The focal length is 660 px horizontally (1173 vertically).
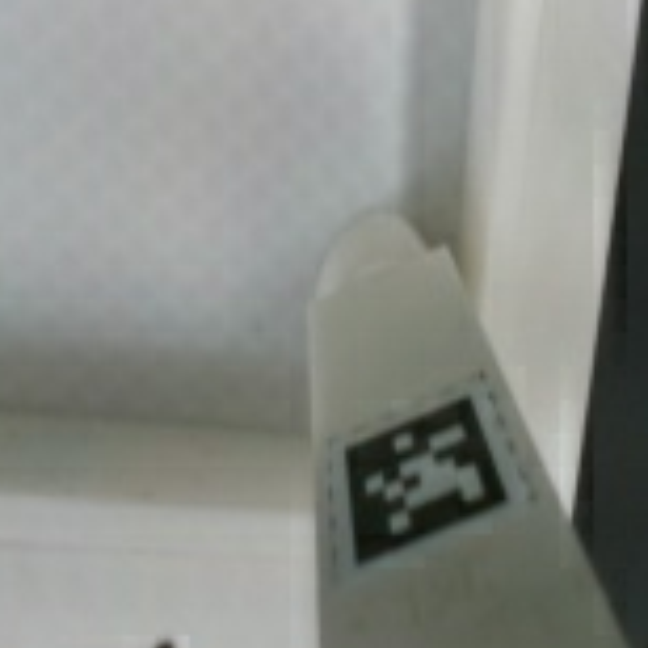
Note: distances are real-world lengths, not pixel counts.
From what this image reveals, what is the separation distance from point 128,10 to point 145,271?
3.5cm

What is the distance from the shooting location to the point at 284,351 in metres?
0.173

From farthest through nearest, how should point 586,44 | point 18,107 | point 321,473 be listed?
point 18,107
point 586,44
point 321,473

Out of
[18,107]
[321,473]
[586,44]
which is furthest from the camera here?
[18,107]

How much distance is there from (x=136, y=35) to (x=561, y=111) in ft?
0.316

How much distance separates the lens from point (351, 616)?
8.2 cm

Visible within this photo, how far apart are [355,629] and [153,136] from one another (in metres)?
0.103

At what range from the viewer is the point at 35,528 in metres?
0.152

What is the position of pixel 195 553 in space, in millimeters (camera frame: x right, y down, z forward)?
(-30, 30, 155)

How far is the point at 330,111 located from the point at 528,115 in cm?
4.8

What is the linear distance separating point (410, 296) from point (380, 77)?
0.140 feet

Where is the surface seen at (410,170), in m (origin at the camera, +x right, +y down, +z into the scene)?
(0.022, -0.022, 0.166)

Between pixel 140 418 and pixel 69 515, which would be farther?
pixel 140 418

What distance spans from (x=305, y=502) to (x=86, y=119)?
7.2 centimetres

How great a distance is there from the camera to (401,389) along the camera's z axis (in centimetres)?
11.2

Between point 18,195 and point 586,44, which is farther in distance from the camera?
point 18,195

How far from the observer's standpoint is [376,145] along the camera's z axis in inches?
6.49

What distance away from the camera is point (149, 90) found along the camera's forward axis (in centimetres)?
16.0

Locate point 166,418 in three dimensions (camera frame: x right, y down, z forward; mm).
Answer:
(-41, 14, 175)

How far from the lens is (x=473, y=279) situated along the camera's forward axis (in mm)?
154

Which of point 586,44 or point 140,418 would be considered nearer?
point 586,44

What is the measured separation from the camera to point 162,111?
16.1 centimetres

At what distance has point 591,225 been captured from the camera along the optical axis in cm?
14.6
